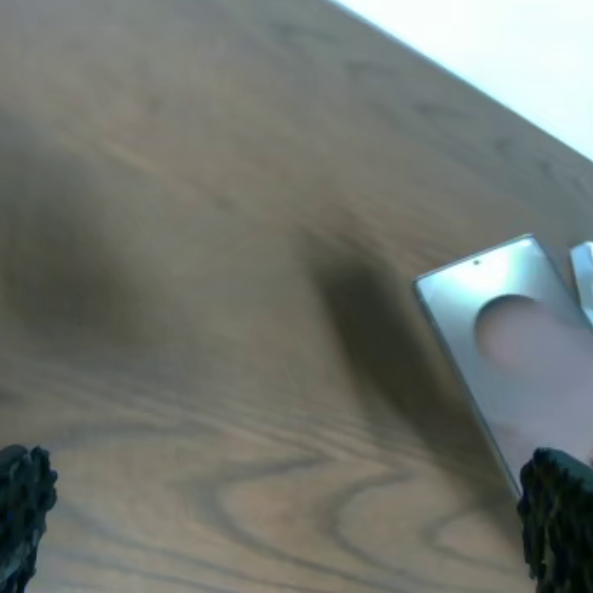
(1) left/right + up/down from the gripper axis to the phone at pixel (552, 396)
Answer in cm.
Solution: 13.3 cm to the right, 10.4 cm down.
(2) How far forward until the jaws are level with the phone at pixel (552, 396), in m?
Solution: 0.159 m.
